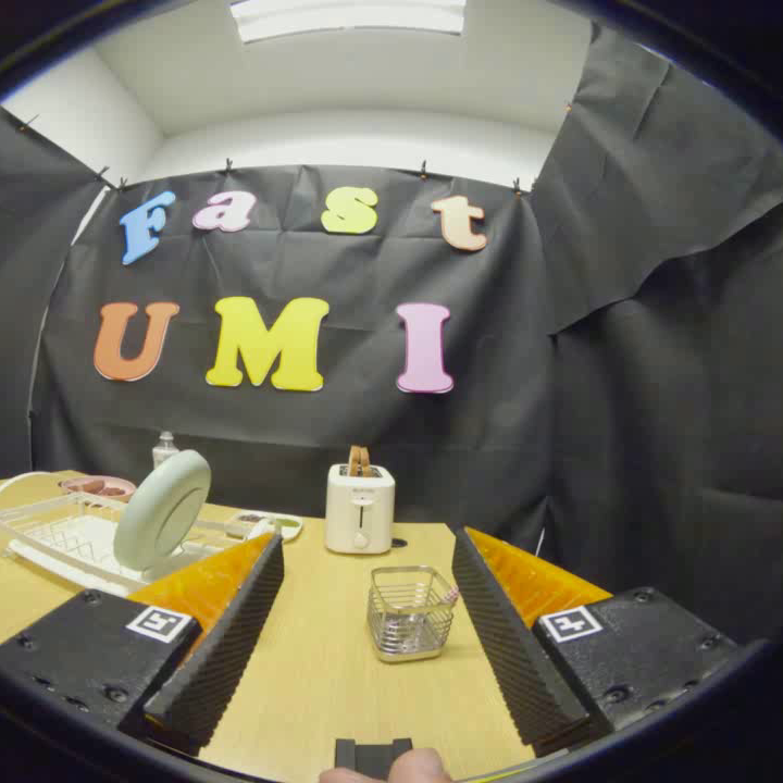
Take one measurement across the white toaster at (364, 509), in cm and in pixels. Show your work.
Physical size ≈ 12.0 cm
Opposite edges: (327, 507), (393, 511)
Size in the image = sqrt((393 - 327)^2 + (511 - 507)^2) = 66 px
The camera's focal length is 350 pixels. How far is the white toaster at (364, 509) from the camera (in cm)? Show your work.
Depth = focal length * physical size / size in the image = 350 * 12.0 / 66 = 63.6 cm
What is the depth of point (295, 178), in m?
1.03
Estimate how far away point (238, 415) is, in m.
0.93
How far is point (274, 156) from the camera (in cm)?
104.8
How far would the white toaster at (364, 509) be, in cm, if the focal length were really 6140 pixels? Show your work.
Depth = focal length * physical size / size in the image = 6140 * 12.0 / 66 = 1116.4 cm
